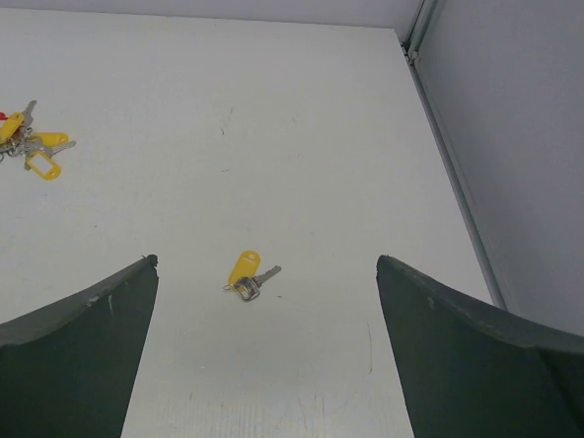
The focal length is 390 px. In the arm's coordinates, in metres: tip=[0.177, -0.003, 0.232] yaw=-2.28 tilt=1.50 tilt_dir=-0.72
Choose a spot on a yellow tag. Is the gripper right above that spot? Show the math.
Yellow tag: pixel (38, 162)
Going straight down, the gripper lands at: (251, 388)
Error right in the image ≈ -0.261 m
Error up in the image ≈ 0.249 m
Image right, in the arm's axes = (cos(yaw), sin(yaw)) = (cos(-2.28), sin(-2.28)) = (-0.651, -0.759)
Image up, in the arm's axes = (-sin(yaw), cos(yaw)) = (0.759, -0.651)
Move = error right × image right + error up × image up = -0.261 × (-0.651, -0.759) + 0.249 × (0.759, -0.651) = (0.359, 0.036) m
New position = tip + move = (0.177, -0.003) + (0.359, 0.036) = (0.536, 0.033) m
Distance to move = √(0.359² + 0.036²) = 0.361 m
Lined up (within 0.02 m)? 0.361 ≥ 0.02, so no
